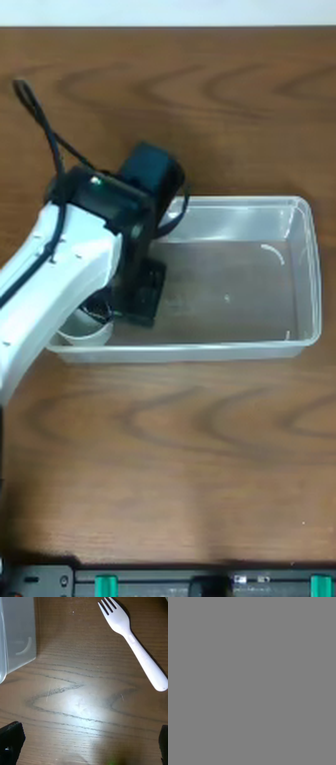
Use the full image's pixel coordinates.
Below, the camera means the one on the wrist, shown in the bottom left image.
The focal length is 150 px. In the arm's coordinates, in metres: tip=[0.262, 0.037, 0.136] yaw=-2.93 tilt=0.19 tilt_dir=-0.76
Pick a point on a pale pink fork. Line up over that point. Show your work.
Pale pink fork: at (135, 643)
Where the gripper would land: (99, 676)
Gap right in the picture ~ 0.050 m
Gap up in the picture ~ 0.052 m
Picture right, in the arm's axes = (cos(yaw), sin(yaw)) = (cos(-2.93), sin(-2.93)) = (-0.978, -0.210)
Picture up, in the arm's axes = (-sin(yaw), cos(yaw)) = (0.210, -0.978)
Move = gap right * picture right + gap up * picture up = 0.050 * (-0.978, -0.210) + 0.052 * (0.210, -0.978) = (-0.038, -0.061) m
New position = tip + move = (0.262, 0.037) + (-0.038, -0.061) = (0.224, -0.024) m
Length of the move = sqrt((-0.038)**2 + (-0.061)**2) = 0.072 m
Lined up before moving (within 0.02 m)? 0.072 >= 0.02, so no
